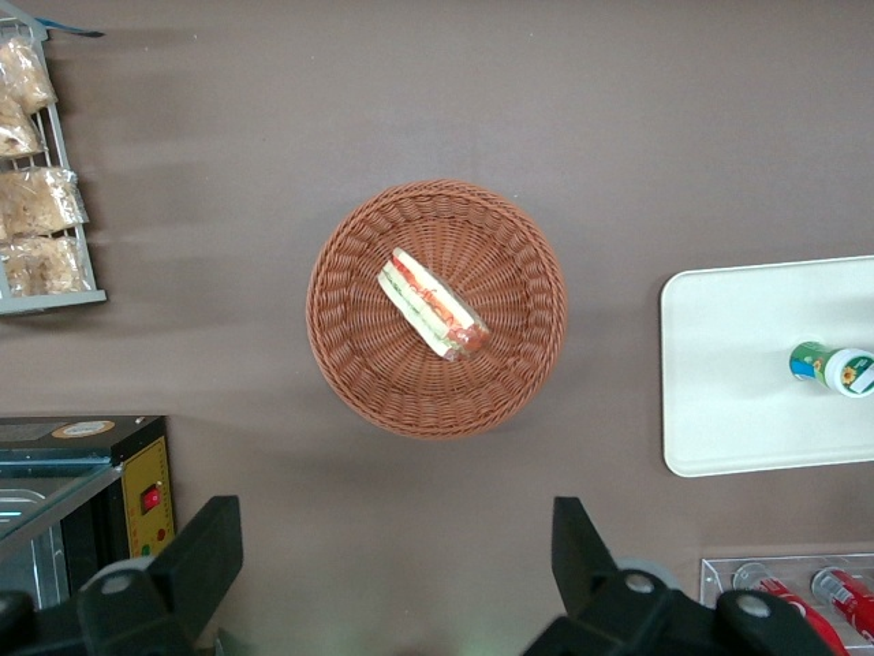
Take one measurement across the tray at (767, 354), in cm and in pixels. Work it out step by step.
True size ≈ 25.2 cm
Opposite edges: (760, 266), (777, 467)
Size in the image = √((777 − 760)² + (467 − 266)²) = 202 px
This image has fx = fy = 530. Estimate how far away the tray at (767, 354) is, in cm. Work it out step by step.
Depth = focal length × true size / size in the image = 530 × 25.2 / 202 = 66.1 cm
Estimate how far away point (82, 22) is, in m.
0.564
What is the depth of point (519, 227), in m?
0.553
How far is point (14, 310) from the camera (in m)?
0.514
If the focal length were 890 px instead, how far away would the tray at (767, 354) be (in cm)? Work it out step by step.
Depth = focal length × true size / size in the image = 890 × 25.2 / 202 = 111.0 cm
